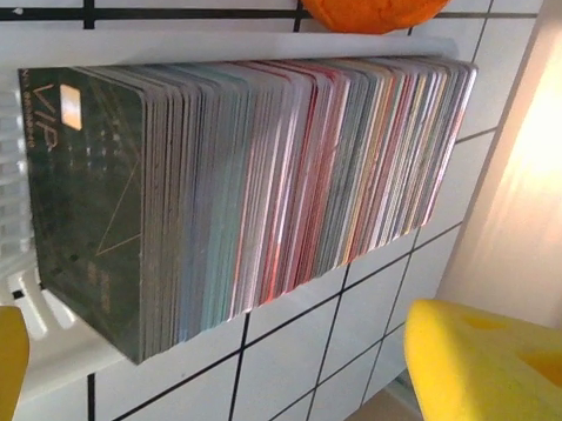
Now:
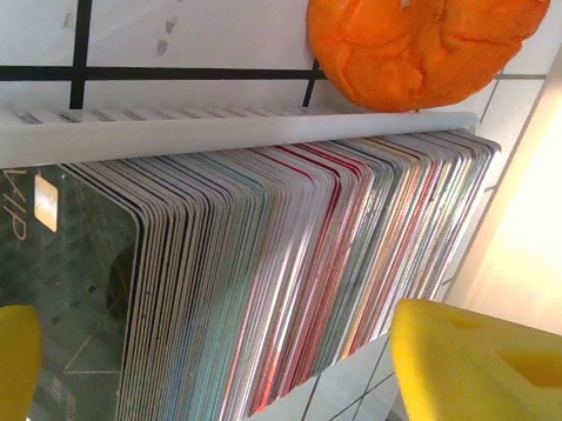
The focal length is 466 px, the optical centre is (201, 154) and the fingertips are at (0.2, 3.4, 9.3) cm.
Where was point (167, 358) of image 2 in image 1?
[179, 231]
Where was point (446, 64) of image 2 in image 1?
out of view
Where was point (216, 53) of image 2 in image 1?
out of view
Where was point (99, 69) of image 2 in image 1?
[106, 10]
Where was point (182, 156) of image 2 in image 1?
[180, 67]
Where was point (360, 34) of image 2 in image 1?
out of view
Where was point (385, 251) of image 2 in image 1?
[370, 158]
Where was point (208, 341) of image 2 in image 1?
[214, 221]
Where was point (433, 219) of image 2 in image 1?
[415, 132]
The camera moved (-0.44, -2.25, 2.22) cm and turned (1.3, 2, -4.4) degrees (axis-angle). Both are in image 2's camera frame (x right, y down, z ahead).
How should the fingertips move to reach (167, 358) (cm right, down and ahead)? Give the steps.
Match in image 1: (179, 231)
Lens distortion: small
Corrected for the turn = (179, 231) rotated by (-1.3, -2, 4.4) degrees = (156, 240)
Shift in y = 240 - 358 = -118 px
Pixels from centre = 240 - 154 = 86 px
Depth = (focal length · move down - pixels from centre · move ahead) / shift = (466 · (-2.25) - 86 · 2.22) / (-118) = (-1048.5 - 190.92) / (-118) = -1239.42 / (-118) = 10.5 cm
Right of the camera = (x - centre x) · depth / focal length = (167 - 201) · 10.5 / 466 = -0.8 cm
Down from the camera = (y - centre y) · depth / focal length = (358 - 154) · 10.5 / 466 = 4.6 cm
Offset = (right, down, depth) - fingertips = (-0.8, 4.6, 10.5) - (0.2, 3.4, 9.3) = (-1.0, 1.2, 1.2) cm
Would closing now pinch that exact spot? maybe
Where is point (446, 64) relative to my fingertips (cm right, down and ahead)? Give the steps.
Match in image 1: out of view, so can't triangulate
Depth ≈ 13.4 cm
Right of the camera = (x - centre x) · depth / focal length = (446 - 201) · 13.4 / 466 = 7.0 cm
Down from the camera = (y - centre y) · depth / focal length = (64 - 154) · 13.4 / 466 = -2.6 cm
Offset = (right, down, depth) - fingertips = (7.0, -2.6, 13.4) - (0.2, 3.4, 9.3) = (6.8, -6.0, 4.1) cm
Would closing now pinch that exact spot? no
